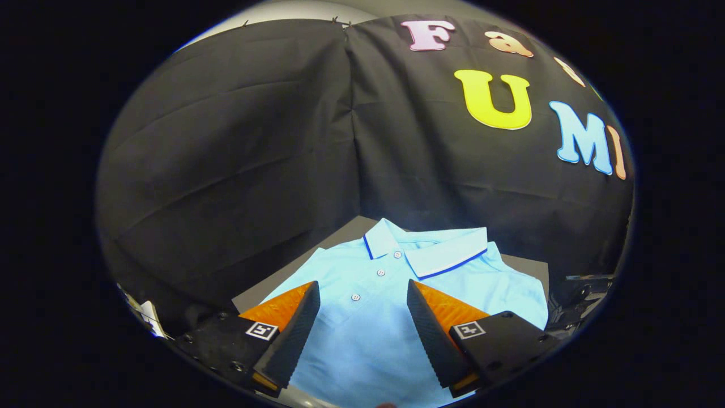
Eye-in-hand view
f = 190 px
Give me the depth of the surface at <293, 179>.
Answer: 64.1 centimetres or so.
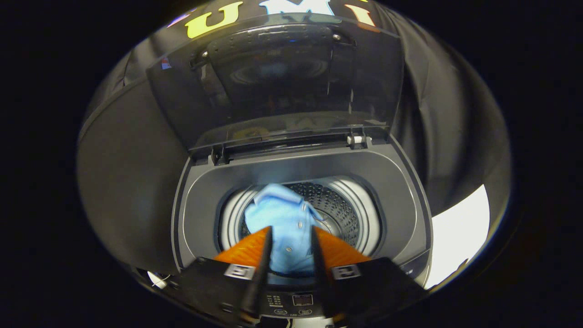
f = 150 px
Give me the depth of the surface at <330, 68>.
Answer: 13.3 centimetres or so.
